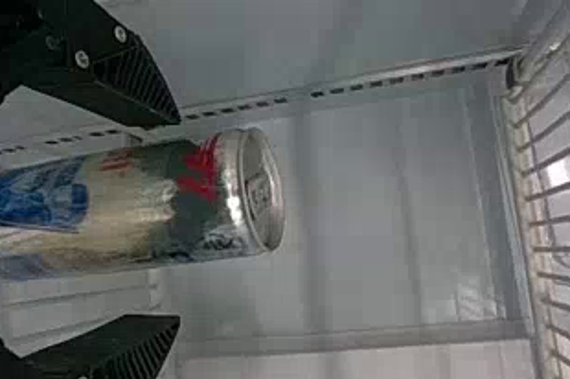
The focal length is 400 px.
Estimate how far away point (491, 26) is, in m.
0.227
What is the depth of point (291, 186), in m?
0.320
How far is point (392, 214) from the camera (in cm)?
30.5
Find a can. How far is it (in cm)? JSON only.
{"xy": [171, 203], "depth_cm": 14.8}
